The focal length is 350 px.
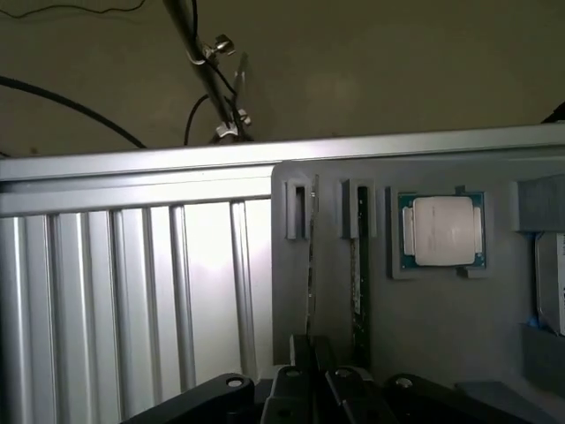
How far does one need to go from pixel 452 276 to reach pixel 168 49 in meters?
1.135

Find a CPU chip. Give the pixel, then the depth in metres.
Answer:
(441,230), 0.208 metres

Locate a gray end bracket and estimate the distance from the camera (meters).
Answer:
[298, 212], 0.201 meters

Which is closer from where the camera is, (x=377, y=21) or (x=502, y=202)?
(x=502, y=202)

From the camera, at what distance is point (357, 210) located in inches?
7.93

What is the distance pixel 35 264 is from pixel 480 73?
1.309 meters

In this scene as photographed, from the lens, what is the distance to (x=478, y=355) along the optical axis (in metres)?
0.219

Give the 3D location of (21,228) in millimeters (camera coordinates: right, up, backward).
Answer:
(-168, -8, -222)

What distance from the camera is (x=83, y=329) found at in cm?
22.2

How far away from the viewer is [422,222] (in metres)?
0.207

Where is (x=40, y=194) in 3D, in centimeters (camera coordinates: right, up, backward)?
(-15.7, 1.4, -22.3)

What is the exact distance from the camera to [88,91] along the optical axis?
42.16 inches

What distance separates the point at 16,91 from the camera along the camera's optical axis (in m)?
1.070

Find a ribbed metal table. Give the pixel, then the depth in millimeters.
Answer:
(132,291), 225 millimeters

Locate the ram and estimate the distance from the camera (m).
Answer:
(311, 283), 0.215 m

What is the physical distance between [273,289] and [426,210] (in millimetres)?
104

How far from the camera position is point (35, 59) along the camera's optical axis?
1.075 metres

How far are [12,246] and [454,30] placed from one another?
1.334 meters

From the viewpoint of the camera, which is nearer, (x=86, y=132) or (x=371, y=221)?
(x=371, y=221)

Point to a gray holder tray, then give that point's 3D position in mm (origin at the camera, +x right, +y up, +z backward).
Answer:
(424, 353), at (90, -87, -217)

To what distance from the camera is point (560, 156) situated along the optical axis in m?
0.233

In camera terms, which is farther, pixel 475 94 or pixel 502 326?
pixel 475 94
